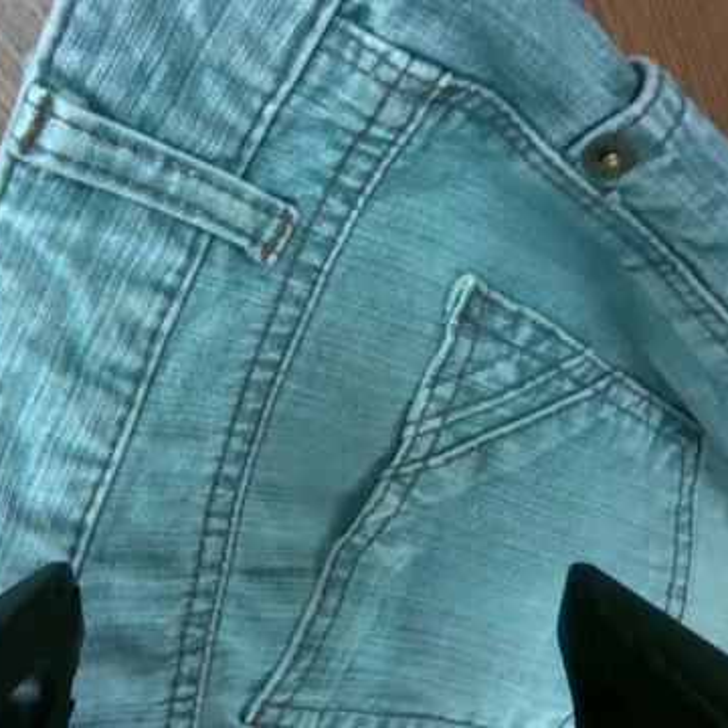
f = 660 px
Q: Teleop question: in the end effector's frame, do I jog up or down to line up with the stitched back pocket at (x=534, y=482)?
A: down
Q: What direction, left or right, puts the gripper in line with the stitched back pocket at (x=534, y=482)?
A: right
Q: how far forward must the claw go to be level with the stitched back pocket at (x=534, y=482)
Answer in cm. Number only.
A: 9.2
